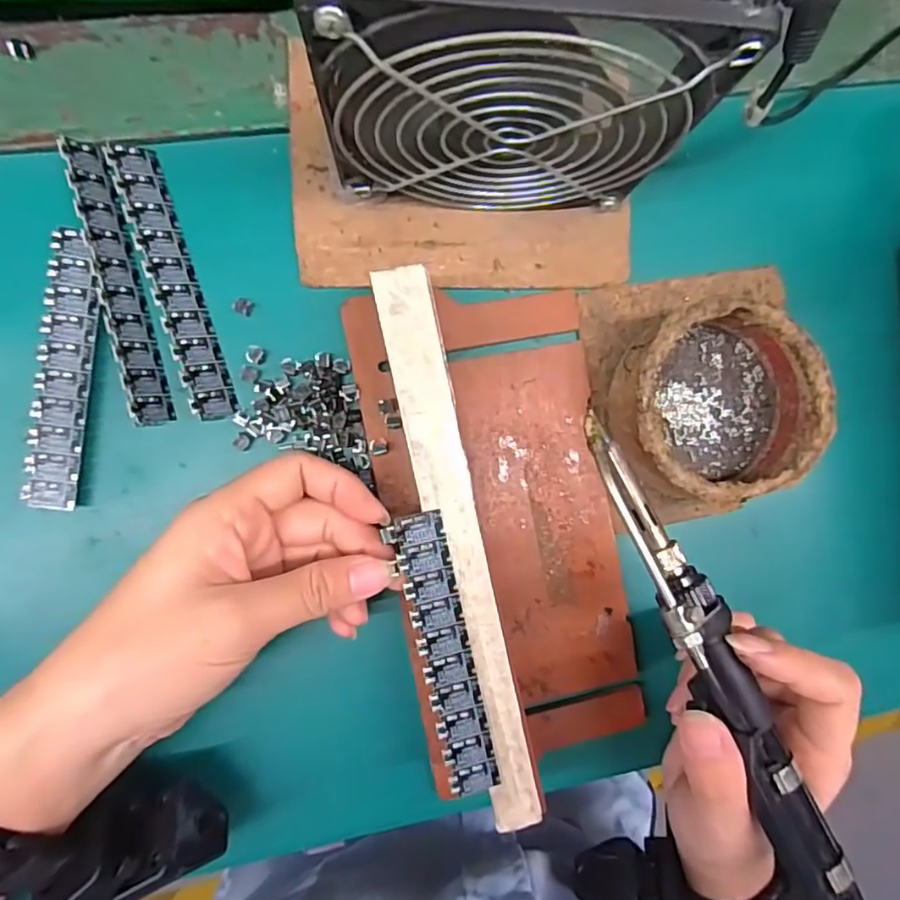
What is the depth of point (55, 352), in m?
0.230
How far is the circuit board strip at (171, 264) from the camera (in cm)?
23.7
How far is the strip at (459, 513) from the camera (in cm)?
22.7
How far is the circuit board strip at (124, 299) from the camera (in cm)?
23.4
